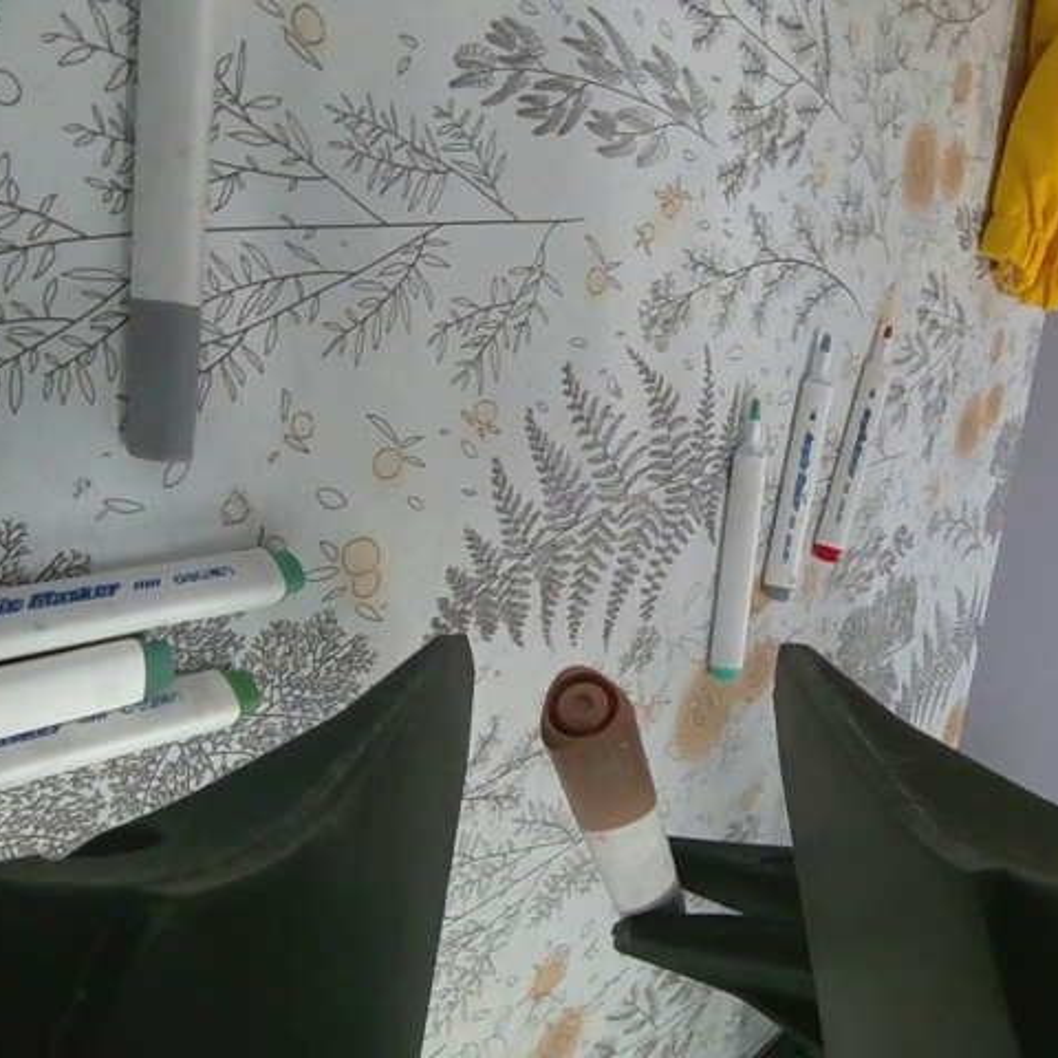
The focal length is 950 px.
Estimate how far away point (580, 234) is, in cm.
27.0
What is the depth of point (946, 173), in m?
0.46
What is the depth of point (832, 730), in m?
0.11
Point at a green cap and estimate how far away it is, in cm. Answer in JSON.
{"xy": [236, 677], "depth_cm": 20.8}
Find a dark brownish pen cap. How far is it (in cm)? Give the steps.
Position in the image: (587, 717)
Edges: (554, 760), (637, 732)
Span in pixels = sqrt((637 - 554)**2 + (760 - 732)**2) = 88 px
Real span ~ 1.2 cm
Distance = focal length * real span / span in pixels = 950 * 1.2 / 88 = 13.0 cm
